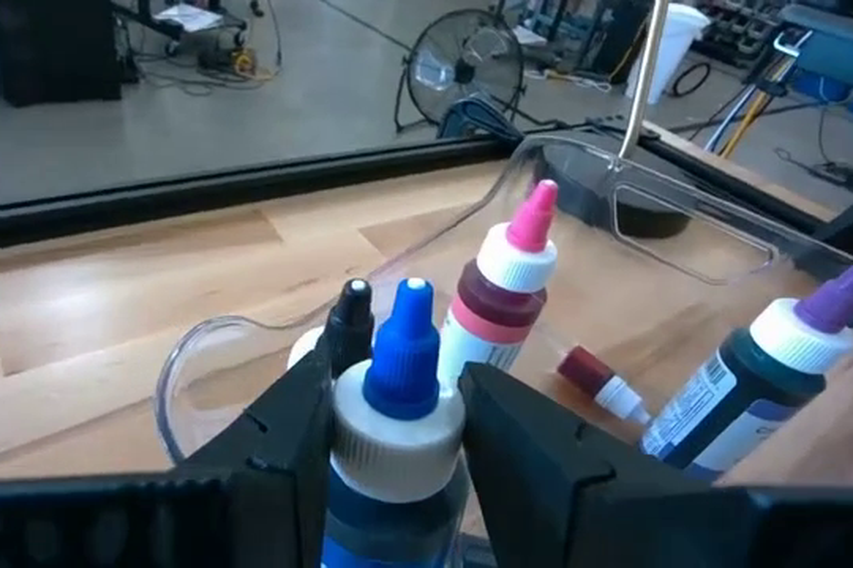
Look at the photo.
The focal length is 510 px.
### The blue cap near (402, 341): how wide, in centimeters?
1.1 cm wide.

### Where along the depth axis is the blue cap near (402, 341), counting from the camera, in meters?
Somewhere near 0.087 m.

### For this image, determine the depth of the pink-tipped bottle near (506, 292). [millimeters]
Around 195 mm.

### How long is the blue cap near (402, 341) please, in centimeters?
It's about 2.5 cm long.

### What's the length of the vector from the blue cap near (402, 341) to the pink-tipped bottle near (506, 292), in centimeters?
Looks like 11.9 cm.

